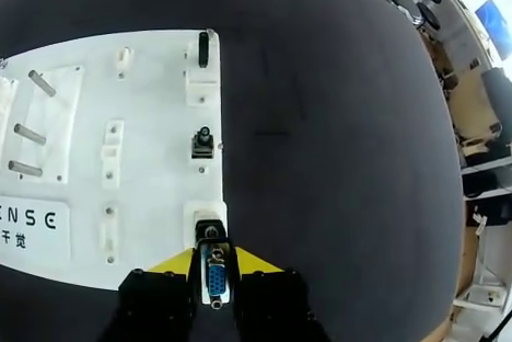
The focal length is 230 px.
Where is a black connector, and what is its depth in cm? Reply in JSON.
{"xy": [204, 143], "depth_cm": 17.0}
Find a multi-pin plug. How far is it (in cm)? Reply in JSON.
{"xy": [214, 283], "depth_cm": 9.3}
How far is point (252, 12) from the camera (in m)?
0.238
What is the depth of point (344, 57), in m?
0.247
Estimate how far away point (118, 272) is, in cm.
16.7
